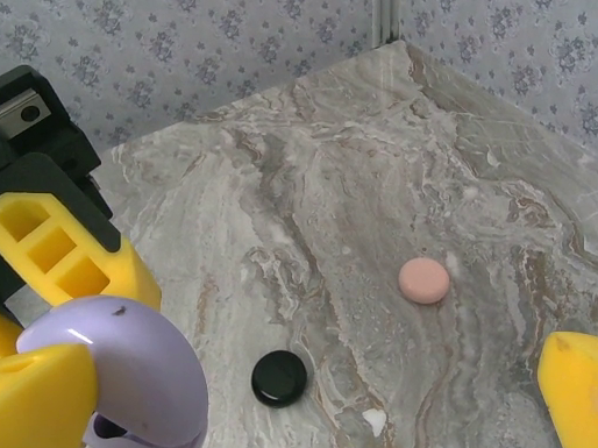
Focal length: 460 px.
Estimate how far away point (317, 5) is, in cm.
79.5
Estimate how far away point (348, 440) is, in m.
0.37
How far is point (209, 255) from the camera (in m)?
0.52
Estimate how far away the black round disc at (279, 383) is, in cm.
37.8
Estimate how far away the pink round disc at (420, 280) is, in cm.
44.1
